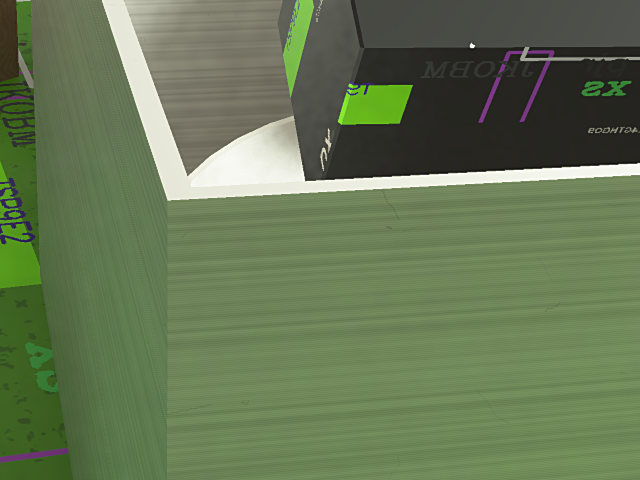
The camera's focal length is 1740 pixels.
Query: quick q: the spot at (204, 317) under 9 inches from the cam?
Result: Nope.
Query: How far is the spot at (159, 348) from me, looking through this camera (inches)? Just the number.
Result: 13.1
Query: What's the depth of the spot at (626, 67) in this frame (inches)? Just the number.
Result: 16.5
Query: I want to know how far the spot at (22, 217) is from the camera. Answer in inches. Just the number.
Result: 31.7
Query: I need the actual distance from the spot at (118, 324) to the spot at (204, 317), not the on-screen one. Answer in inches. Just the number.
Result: 3.8
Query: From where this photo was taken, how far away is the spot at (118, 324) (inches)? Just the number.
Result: 16.3
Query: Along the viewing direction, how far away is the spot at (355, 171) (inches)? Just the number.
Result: 17.3
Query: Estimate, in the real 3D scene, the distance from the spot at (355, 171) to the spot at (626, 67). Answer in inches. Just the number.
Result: 2.8
